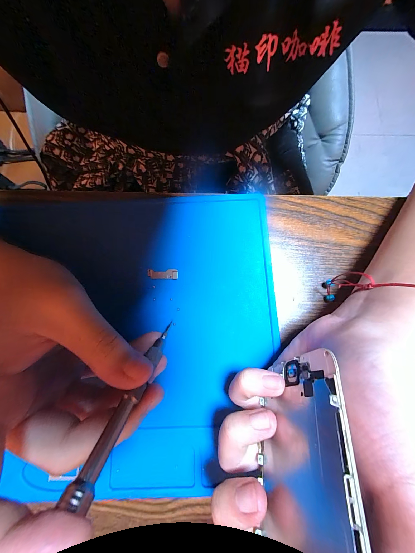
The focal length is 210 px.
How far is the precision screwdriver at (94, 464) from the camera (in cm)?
11.9
